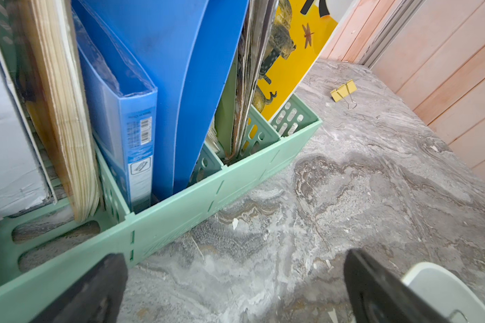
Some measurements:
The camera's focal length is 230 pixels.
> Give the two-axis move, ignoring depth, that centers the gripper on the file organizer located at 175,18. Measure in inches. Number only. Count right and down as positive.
(-1.0, -3.2)
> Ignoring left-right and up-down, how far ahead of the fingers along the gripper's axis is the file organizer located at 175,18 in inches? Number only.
2.0
